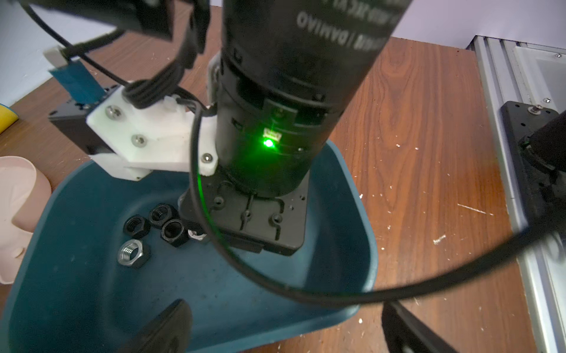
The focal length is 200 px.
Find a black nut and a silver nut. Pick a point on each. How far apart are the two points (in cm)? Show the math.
Black nut: at (136, 226), depth ≈ 21.1 cm
Silver nut: at (130, 259), depth ≈ 19.7 cm
Gap in the image plane ≈ 2.9 cm
Depth gap = 21.1 - 19.7 = 1.4 cm
Straight-line distance = √(gap in the image plane² + depth gap²) = √(2.9² + 1.4²) = 3.2 cm
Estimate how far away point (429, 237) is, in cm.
21.4
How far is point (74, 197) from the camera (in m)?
0.174
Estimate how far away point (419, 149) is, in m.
0.273
